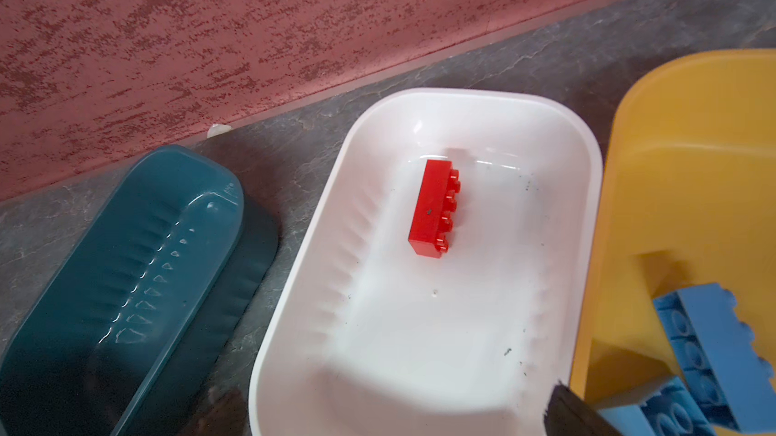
Question: If the robot finishes with the blue lego @ (727, 376) and moves on to the red lego @ (435, 207), is its sideways motion in the image to the left or right?
Answer: left

Question: Tapping the blue lego @ (727, 376) on its right edge sends it which way, away from the centre or toward the centre of the image?
Answer: toward the centre

Question: Swinging the camera right or left would put the yellow container @ (718, 195) farther from the centre of view. Which is it?
Answer: left

